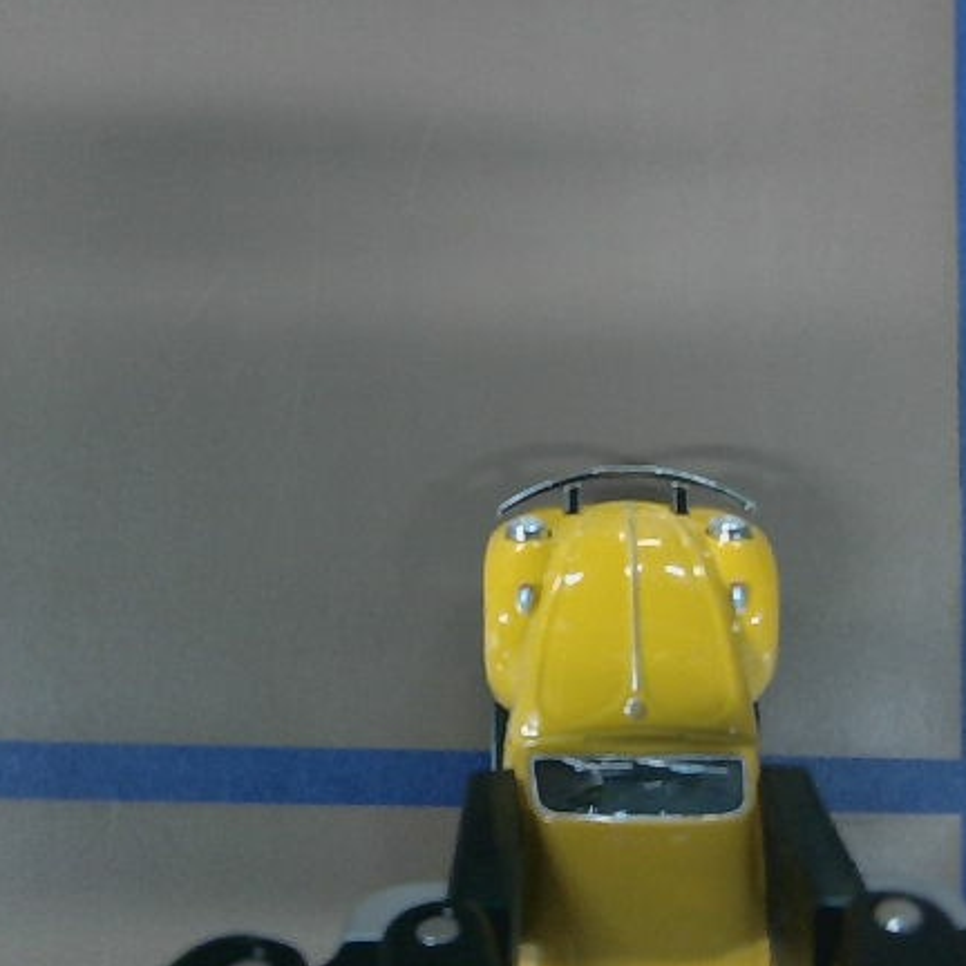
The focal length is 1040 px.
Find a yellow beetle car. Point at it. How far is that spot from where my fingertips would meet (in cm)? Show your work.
Where the fingertips would meet: pixel (634, 841), depth ~ 16.0 cm
Yellow beetle car: pixel (629, 609), depth ~ 15.2 cm
Ahead = object depth - fingertip depth = 15.2 - 16.0 = -0.8 cm
Right of the fingertips ~ -0.1 cm
Down from the fingertips ~ -3.7 cm
Distance = sqrt(ahead**2 + right**2 + down**2) = sqrt((-0.8)**2 + (-0.1)**2 + (-3.7)**2) = 3.8 cm
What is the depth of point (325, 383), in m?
0.194
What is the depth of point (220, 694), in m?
0.187
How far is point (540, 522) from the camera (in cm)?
16.6
